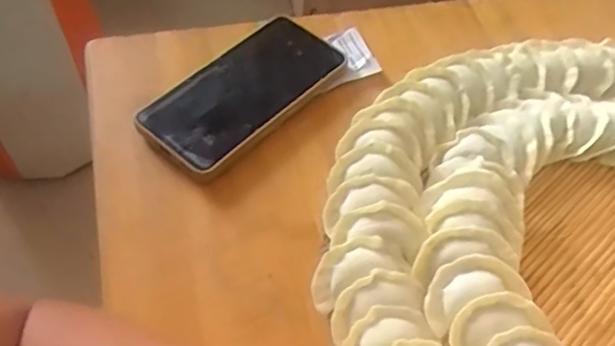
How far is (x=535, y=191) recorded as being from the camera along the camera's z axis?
0.42 m

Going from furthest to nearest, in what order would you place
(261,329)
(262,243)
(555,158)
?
(555,158), (262,243), (261,329)

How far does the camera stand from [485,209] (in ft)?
1.24

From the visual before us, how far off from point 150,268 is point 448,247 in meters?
0.19

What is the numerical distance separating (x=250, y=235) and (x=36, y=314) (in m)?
0.14

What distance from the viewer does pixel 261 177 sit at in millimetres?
425

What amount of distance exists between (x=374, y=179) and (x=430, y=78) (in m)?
0.10

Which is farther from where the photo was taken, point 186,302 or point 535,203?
point 535,203

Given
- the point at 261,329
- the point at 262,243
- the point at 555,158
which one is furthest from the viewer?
the point at 555,158

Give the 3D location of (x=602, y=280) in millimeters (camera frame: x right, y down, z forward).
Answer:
(196, 72, 382)

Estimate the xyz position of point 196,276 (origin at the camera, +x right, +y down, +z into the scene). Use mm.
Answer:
(-72, 67, 375)

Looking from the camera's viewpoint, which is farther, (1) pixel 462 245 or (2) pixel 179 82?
(2) pixel 179 82

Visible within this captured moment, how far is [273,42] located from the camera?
0.49 metres

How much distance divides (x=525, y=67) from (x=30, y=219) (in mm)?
1018

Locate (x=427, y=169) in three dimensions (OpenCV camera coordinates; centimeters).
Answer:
(8.6, -0.2, 42.3)

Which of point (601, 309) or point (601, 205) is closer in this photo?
point (601, 309)

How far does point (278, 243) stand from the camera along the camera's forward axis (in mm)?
395

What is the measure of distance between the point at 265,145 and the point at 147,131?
0.281 ft

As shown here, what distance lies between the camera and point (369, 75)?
490 mm

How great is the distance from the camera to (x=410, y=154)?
0.41 metres

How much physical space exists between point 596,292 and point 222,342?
0.803 feet

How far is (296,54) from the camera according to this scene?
1.592 feet

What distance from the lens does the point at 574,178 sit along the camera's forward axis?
0.43 m
